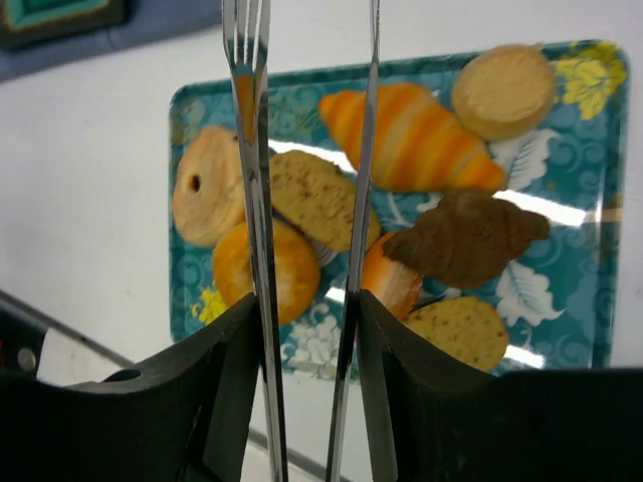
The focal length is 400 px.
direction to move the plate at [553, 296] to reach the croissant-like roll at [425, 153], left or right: left
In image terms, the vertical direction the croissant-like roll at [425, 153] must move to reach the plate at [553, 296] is down.
